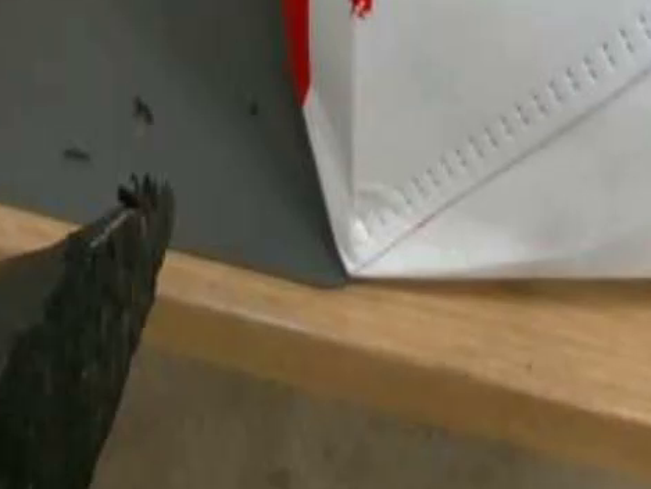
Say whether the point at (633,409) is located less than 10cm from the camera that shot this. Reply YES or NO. NO
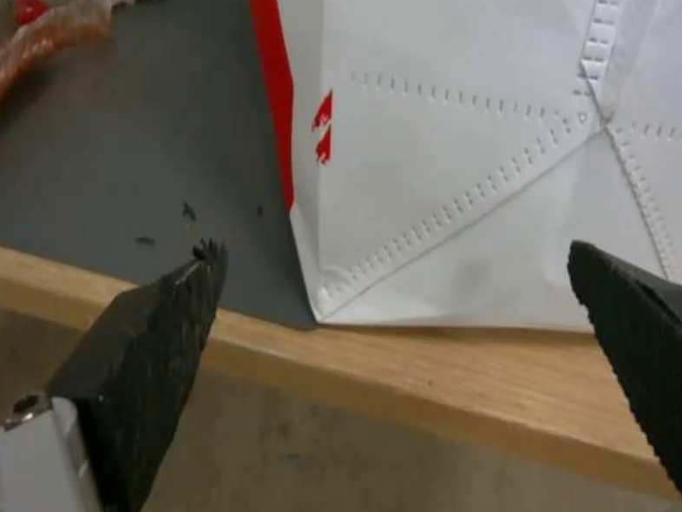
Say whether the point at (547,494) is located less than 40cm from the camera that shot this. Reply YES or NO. NO
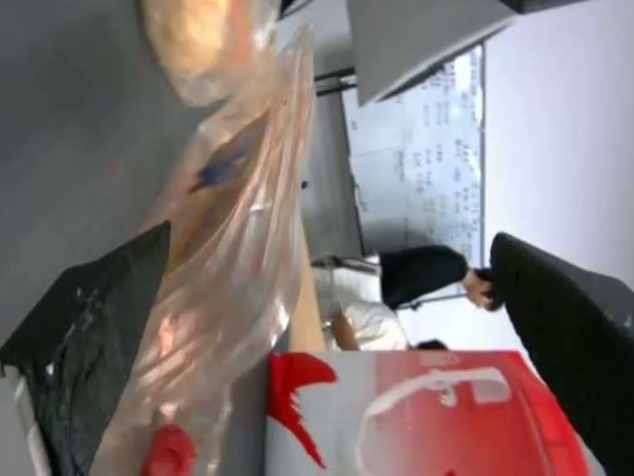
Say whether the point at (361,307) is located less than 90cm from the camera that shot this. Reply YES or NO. NO
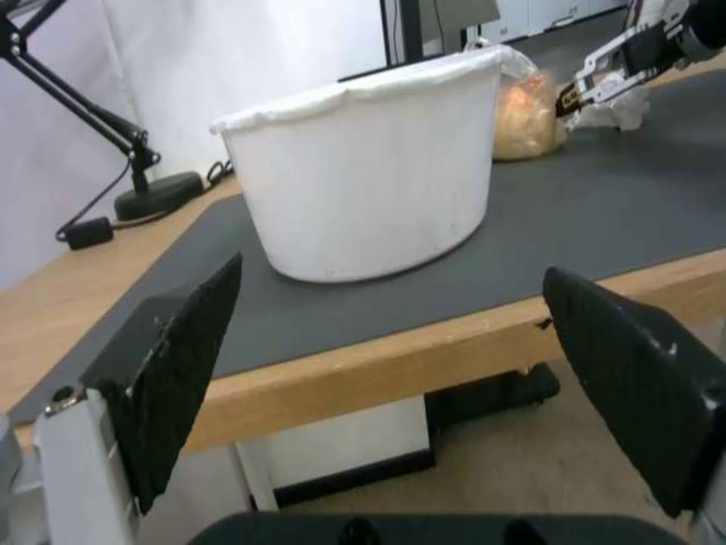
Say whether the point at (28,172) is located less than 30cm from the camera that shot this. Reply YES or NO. NO
